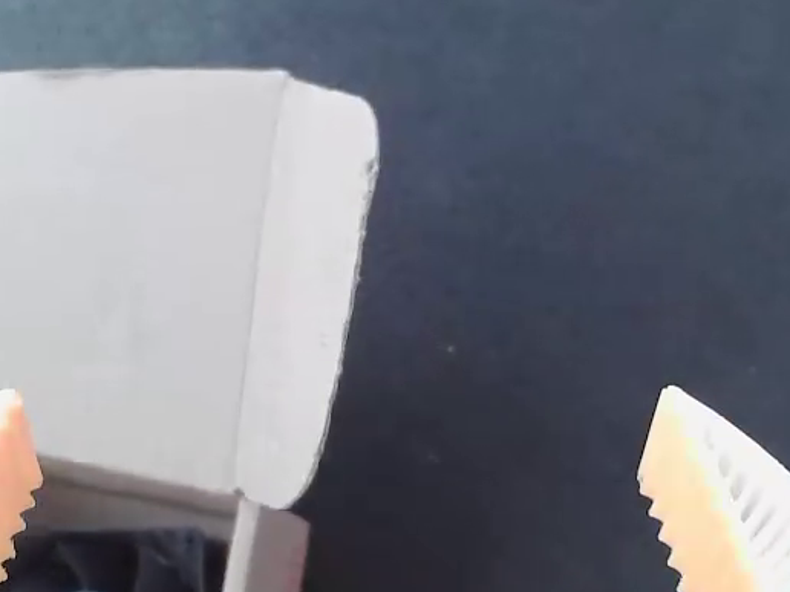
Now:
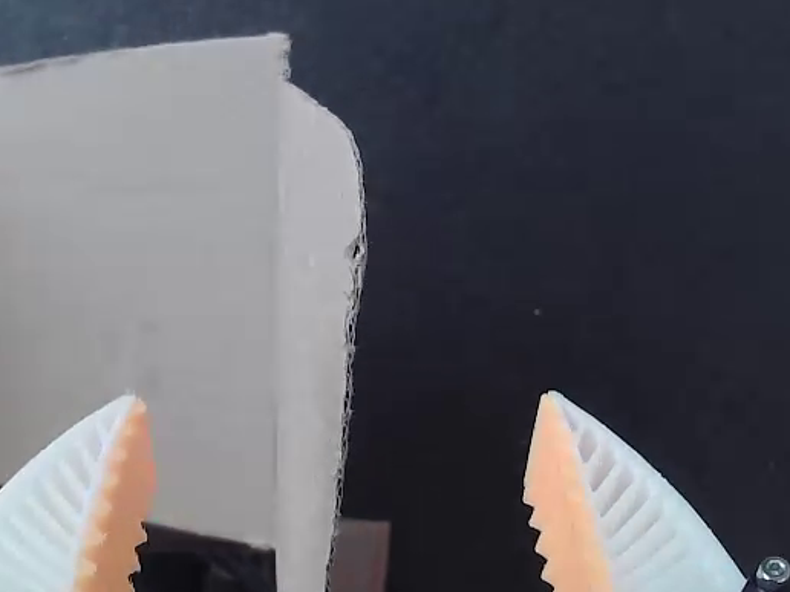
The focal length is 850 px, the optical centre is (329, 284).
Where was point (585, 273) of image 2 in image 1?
[493, 321]
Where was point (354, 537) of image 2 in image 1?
[277, 535]
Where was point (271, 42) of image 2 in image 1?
[276, 77]
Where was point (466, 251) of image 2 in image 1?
[390, 298]
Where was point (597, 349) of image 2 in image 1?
[501, 385]
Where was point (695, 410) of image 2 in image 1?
[587, 441]
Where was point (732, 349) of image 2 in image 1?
[621, 391]
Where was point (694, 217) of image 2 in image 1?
[591, 281]
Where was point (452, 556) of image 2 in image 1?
[364, 558]
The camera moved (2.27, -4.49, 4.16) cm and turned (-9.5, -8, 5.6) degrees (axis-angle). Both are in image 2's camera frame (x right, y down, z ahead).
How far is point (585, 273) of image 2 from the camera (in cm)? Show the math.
Match in image 1: (493, 321)
Lens distortion: too large to triangulate
Depth ≈ 28.3 cm
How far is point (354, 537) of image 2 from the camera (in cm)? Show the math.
Match in image 1: (277, 535)
Lens distortion: too large to triangulate
Depth ≈ 28.1 cm
